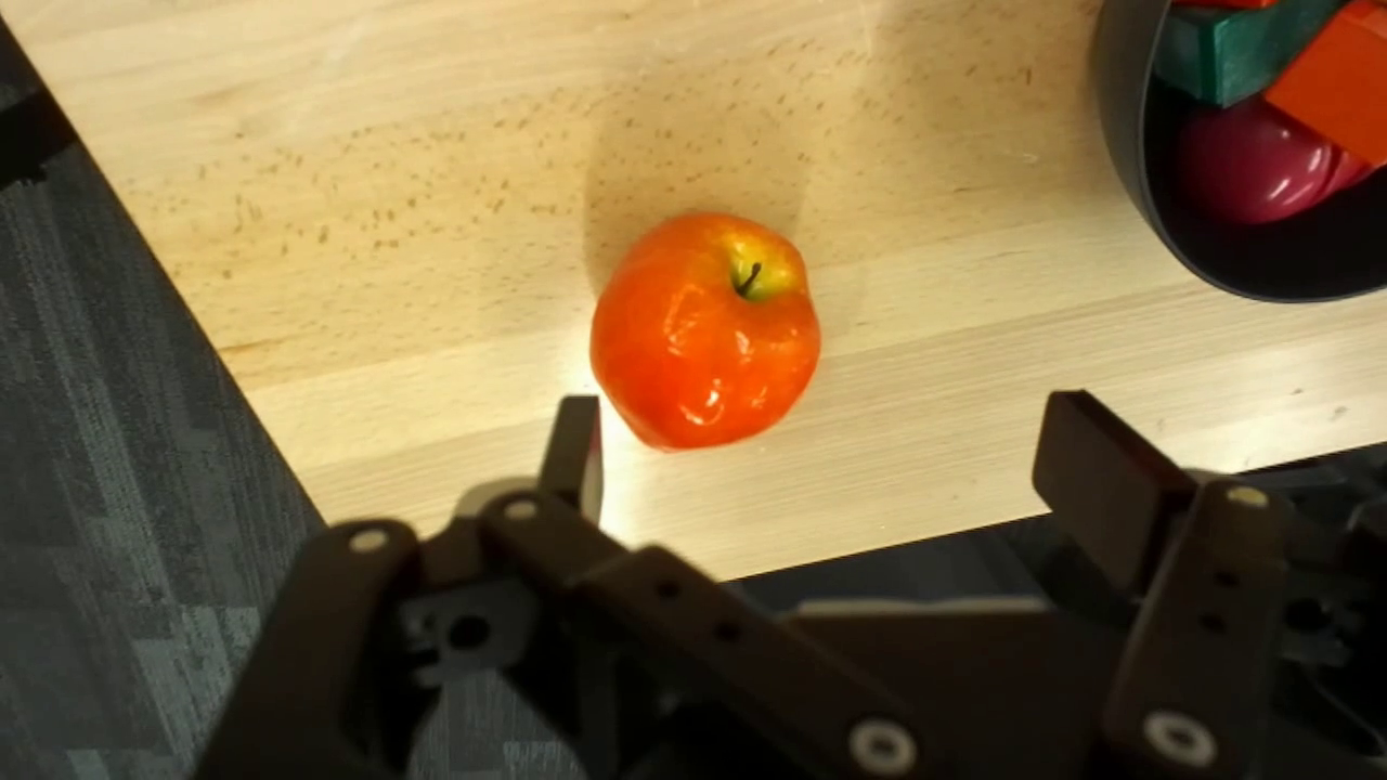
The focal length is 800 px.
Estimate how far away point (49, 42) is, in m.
0.23
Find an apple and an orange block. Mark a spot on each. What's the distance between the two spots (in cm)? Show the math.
Apple: at (705, 323), depth ≈ 23.7 cm
Orange block: at (1326, 90), depth ≈ 22.3 cm
Offset in the image plane ≈ 18.5 cm
Depth offset = 23.7 − 22.3 = 1.4 cm
Distance = √(offset in the image plane² + depth offset²) = √(18.5² + 1.4²) = 18.6 cm
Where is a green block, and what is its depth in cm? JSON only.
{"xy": [1226, 52], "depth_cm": 23.8}
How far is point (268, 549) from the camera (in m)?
1.50
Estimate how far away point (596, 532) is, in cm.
10.6
